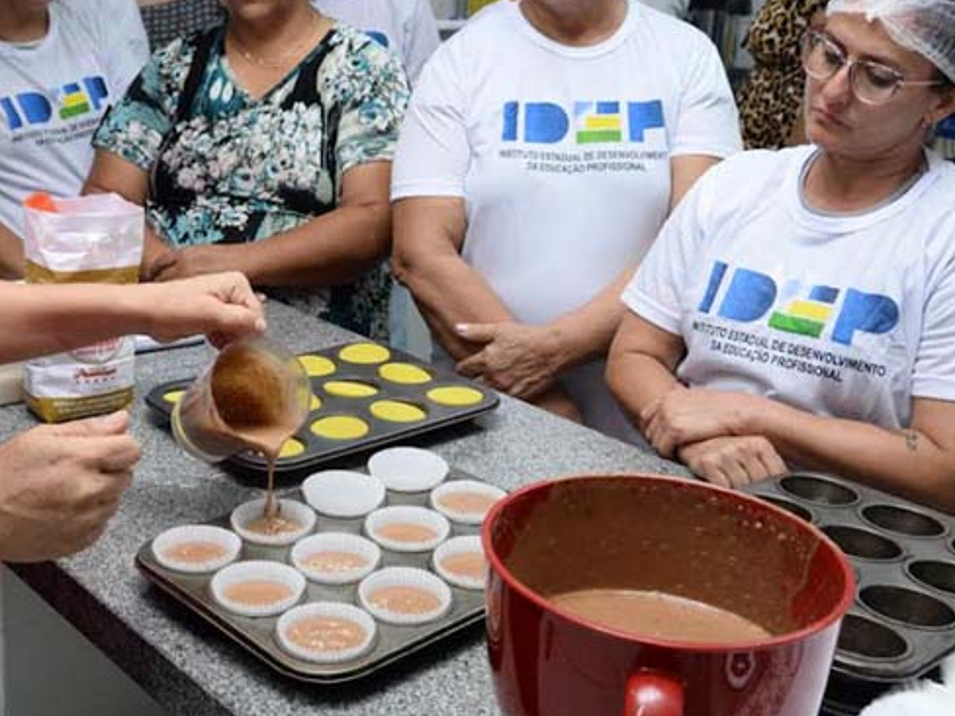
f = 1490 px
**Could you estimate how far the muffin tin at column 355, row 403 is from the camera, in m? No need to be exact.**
1.66 m

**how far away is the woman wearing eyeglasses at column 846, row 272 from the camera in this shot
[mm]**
1784 mm

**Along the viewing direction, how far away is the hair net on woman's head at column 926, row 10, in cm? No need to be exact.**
180 cm

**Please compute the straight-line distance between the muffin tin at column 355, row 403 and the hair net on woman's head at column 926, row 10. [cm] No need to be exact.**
85 cm

